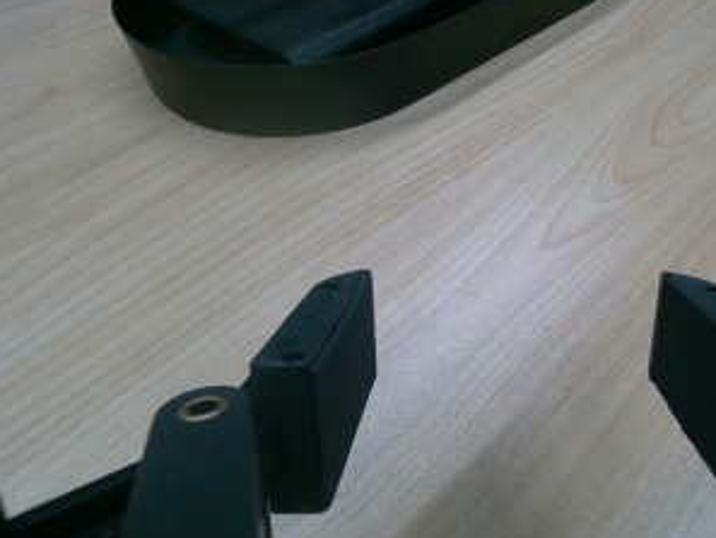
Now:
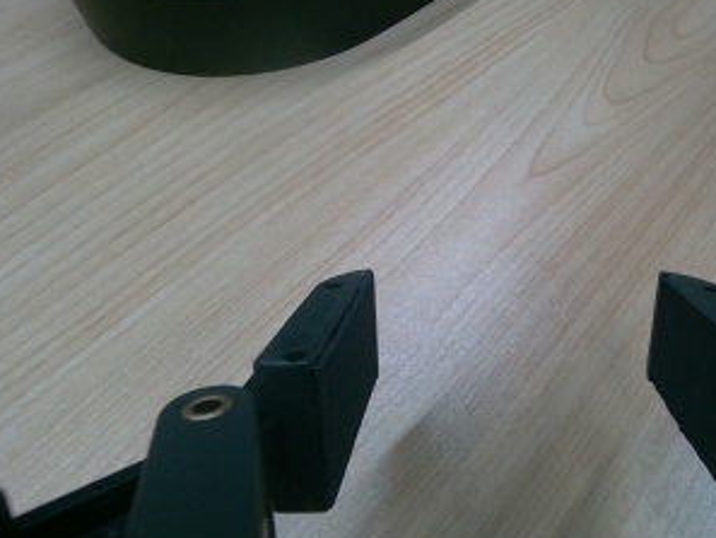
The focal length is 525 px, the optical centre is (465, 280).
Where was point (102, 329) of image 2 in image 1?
[150, 368]
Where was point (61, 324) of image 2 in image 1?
[114, 361]
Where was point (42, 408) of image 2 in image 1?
[94, 439]
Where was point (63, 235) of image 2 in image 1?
[119, 278]
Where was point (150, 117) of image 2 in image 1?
[200, 171]
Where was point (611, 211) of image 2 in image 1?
[615, 283]
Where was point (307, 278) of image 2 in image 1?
hidden
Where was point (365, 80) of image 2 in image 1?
[396, 148]
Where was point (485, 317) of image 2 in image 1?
[498, 377]
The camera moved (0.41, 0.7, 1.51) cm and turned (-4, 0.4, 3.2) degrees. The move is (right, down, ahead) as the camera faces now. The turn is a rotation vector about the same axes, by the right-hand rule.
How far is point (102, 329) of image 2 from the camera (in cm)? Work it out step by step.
Match in image 1: (150, 368)
Lens distortion: small
Corrected for the turn = (150, 368) rotated by (4, -0.4, -3.2) degrees = (153, 348)
Shift in x = 153 - 102 = 51 px
Pixels from centre = 153 - 465 = -312 px
Depth = (focal length × move right - pixels from centre × move ahead) / shift = (525 × 0.41 - (-312) × 1.51) / 51 = (215.25 - (-471.12)) / 51 = 686.37 / 51 = 13.5 cm
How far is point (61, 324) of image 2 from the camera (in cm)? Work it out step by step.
Match in image 1: (114, 361)
Lens distortion: small
Corrected for the turn = (114, 361) rotated by (4, -0.4, -3.2) degrees = (116, 344)
Shift in x = 116 - 61 = 55 px
Pixels from centre = 116 - 465 = -349 px
Depth = (focal length × move right - pixels from centre × move ahead) / shift = (525 × 0.41 - (-349) × 1.51) / 55 = (215.25 - (-526.99)) / 55 = 742.24 / 55 = 13.5 cm
